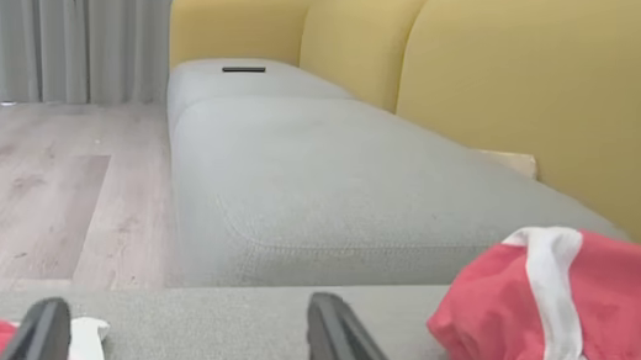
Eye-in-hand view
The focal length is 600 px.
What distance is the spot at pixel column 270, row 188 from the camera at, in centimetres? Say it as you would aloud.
eighty-seven centimetres

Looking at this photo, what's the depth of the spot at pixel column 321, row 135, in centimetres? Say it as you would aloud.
one hundred seventeen centimetres

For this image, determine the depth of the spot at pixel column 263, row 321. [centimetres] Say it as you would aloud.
forty-five centimetres

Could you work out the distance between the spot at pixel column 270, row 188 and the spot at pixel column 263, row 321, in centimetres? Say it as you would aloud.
forty-four centimetres

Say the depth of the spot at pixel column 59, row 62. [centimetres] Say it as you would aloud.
three hundred fifty-nine centimetres

